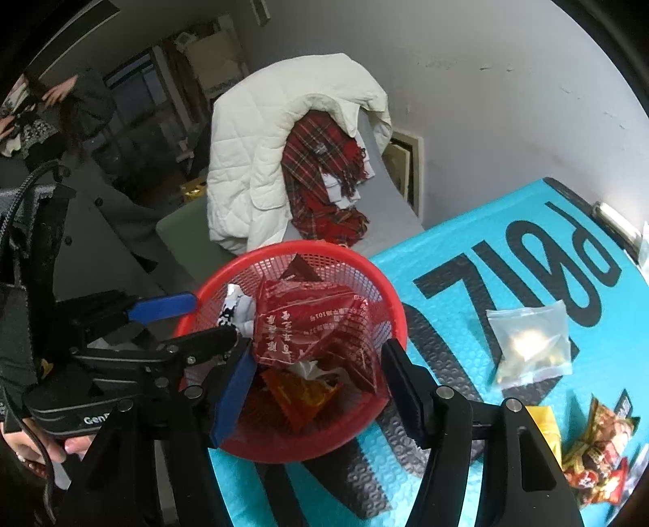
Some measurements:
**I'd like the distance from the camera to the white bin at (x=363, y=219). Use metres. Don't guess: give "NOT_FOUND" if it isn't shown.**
NOT_FOUND

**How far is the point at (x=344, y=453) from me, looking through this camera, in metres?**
Roughly 0.152 metres from the viewpoint.

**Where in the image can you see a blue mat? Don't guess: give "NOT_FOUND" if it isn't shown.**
(x=507, y=251)

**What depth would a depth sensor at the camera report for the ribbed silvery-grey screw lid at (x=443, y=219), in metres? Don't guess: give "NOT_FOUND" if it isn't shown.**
NOT_FOUND

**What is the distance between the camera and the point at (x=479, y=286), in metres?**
That's 0.214 metres.

